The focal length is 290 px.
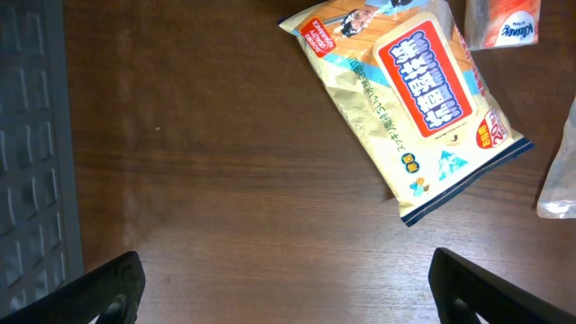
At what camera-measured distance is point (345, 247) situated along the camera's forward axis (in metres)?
0.31

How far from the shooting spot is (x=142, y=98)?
0.26 meters

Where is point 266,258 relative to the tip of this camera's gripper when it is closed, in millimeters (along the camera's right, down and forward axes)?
(-22, 66, 210)

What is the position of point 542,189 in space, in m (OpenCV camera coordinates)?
(0.267, 0.028, 0.305)

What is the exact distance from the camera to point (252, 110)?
0.884 feet

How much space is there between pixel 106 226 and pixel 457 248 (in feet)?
1.20

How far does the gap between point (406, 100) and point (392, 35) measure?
0.174ft

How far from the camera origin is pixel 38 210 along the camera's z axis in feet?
0.74

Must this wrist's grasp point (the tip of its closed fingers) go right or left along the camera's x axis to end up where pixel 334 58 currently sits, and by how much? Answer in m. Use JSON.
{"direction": "right", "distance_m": 0.038}

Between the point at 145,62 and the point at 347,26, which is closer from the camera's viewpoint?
the point at 347,26

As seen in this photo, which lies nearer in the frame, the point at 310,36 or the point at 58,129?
the point at 310,36

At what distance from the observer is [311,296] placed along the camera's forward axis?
320 mm

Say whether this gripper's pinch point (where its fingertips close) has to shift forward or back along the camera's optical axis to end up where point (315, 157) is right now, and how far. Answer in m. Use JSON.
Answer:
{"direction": "forward", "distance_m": 0.188}

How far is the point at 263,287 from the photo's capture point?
0.31 metres

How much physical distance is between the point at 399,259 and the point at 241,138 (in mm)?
212

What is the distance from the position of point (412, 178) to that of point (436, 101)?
0.07 meters

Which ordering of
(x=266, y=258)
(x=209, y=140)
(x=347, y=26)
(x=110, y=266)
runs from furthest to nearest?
(x=266, y=258), (x=209, y=140), (x=347, y=26), (x=110, y=266)

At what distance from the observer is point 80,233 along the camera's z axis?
0.28m

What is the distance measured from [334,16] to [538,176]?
27.2 cm

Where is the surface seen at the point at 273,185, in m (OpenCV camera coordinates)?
(-0.016, 0.022, 0.287)

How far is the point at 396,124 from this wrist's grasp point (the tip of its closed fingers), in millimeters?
194

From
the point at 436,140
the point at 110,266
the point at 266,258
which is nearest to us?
the point at 110,266

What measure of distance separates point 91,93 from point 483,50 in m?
0.36

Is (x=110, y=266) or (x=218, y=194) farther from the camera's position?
(x=218, y=194)

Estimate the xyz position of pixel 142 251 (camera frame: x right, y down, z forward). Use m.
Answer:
(-0.149, 0.090, 0.295)

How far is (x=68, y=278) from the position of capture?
0.27m

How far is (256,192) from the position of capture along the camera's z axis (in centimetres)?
28.8
